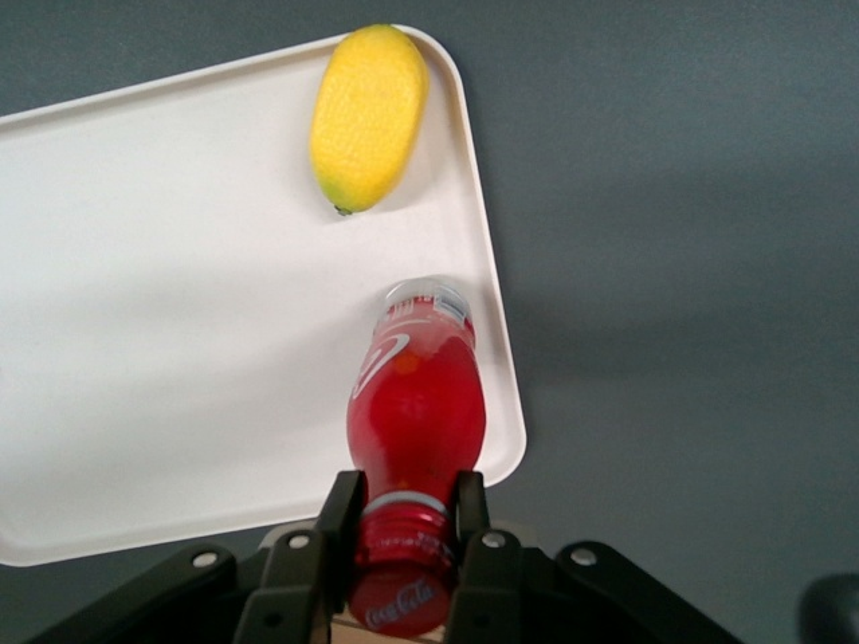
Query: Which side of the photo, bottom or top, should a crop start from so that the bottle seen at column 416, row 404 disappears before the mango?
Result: bottom
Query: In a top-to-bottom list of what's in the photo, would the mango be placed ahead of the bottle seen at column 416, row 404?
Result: yes
